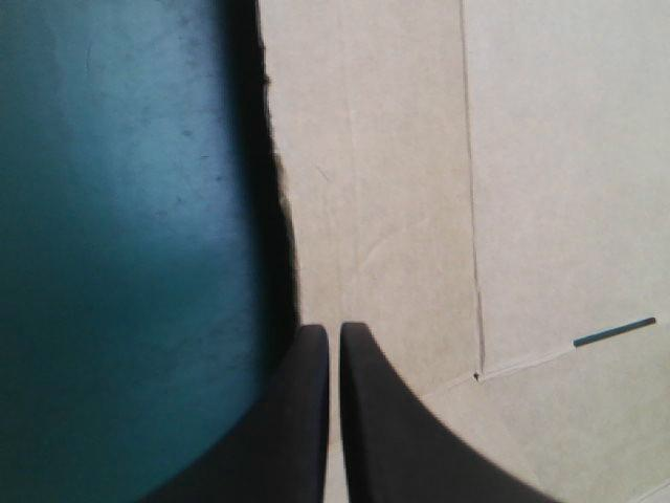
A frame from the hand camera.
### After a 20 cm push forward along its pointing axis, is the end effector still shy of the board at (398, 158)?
No

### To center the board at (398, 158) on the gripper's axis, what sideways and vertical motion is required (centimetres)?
Right 2.8 cm; up 2.1 cm

